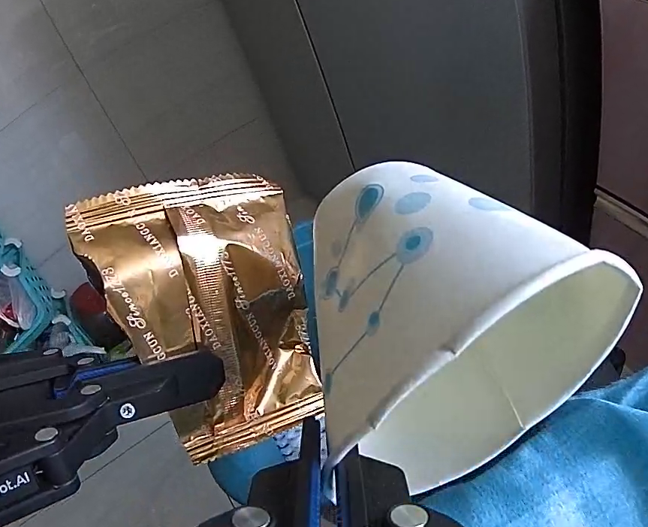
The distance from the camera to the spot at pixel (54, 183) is 1062 mm.
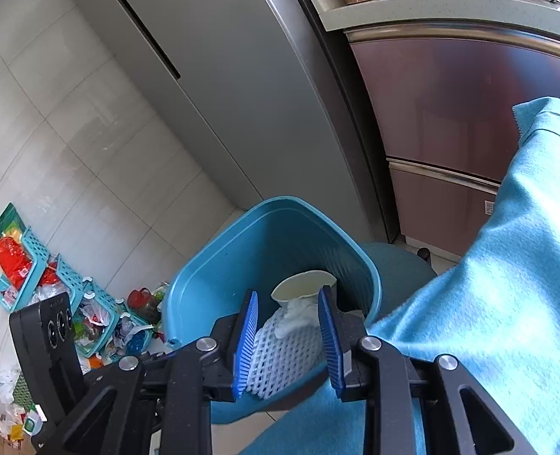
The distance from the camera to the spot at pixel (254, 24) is 375 mm.
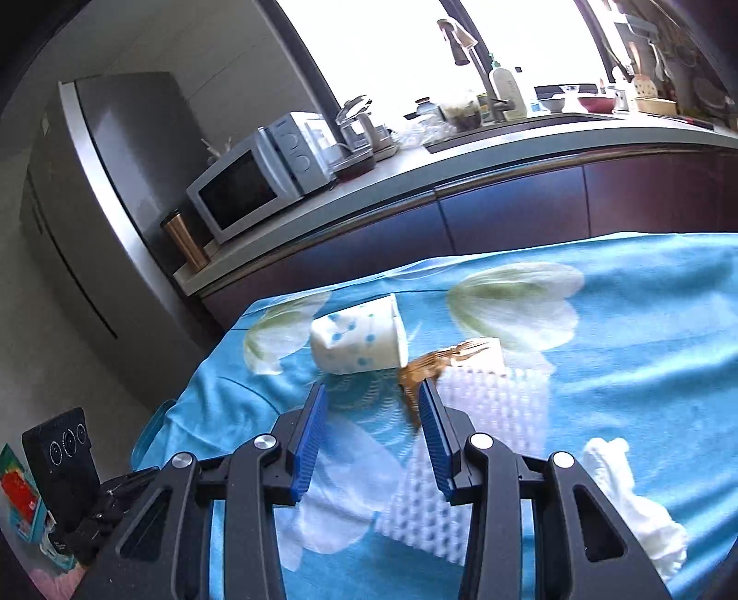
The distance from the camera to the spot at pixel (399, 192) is 520 mm.
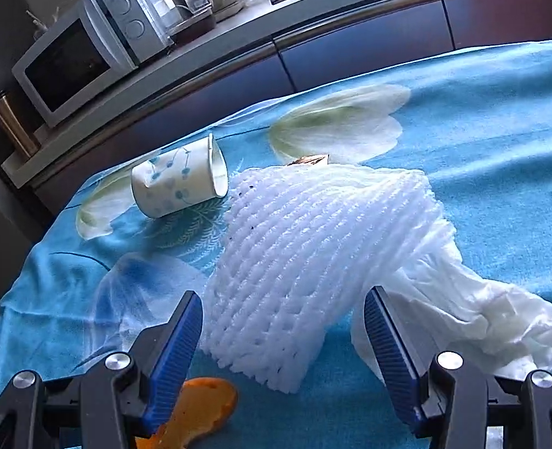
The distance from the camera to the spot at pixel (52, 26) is 617 mm.
